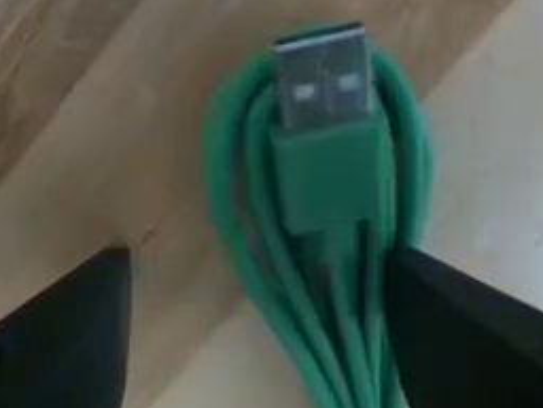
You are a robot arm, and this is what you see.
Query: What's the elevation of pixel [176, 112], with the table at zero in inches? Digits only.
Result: 0.0
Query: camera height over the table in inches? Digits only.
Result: 3.8
